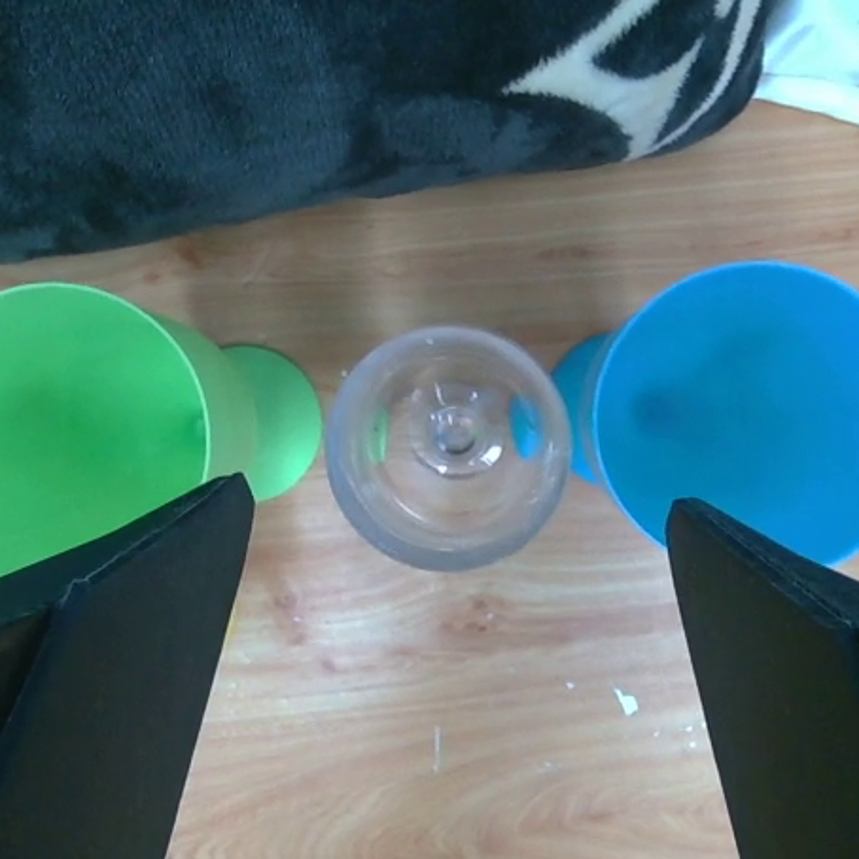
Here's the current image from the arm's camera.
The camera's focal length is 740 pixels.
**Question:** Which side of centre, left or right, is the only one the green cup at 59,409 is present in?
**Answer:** Left.

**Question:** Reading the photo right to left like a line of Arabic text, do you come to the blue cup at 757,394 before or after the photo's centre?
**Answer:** Before.

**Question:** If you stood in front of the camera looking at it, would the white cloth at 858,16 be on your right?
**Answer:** No.

